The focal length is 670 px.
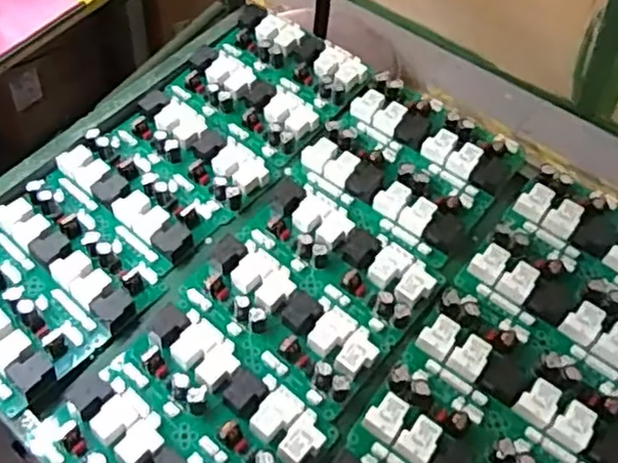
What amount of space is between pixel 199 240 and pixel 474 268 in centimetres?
26.9

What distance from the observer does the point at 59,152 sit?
69.9cm

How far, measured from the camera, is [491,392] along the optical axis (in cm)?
61.5

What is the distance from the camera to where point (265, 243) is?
0.675m

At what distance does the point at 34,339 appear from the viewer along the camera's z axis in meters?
0.579

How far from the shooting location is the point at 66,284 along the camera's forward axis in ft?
2.053

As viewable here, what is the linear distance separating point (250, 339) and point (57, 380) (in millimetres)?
173

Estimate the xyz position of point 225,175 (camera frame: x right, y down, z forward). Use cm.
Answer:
(-8.8, -5.9, 70.2)

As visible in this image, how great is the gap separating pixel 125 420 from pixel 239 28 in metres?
0.501

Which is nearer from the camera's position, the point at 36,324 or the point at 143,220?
the point at 36,324

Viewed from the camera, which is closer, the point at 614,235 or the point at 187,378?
the point at 187,378

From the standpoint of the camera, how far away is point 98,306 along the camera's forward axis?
0.600m

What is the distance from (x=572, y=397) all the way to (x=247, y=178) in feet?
1.171

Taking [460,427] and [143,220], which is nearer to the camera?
[460,427]

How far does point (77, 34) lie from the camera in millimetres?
1410

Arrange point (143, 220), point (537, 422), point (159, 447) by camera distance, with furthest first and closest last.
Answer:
point (143, 220) > point (537, 422) > point (159, 447)

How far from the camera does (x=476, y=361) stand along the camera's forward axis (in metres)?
0.612

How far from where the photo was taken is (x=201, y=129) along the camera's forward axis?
2.426 ft

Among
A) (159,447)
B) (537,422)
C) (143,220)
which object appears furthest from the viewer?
(143,220)

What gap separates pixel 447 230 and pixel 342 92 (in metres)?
0.206

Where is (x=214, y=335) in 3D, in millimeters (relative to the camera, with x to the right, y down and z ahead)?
(-86, 93, 607)

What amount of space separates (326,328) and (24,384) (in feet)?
0.868

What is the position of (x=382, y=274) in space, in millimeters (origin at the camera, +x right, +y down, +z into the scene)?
(68, 39, 650)
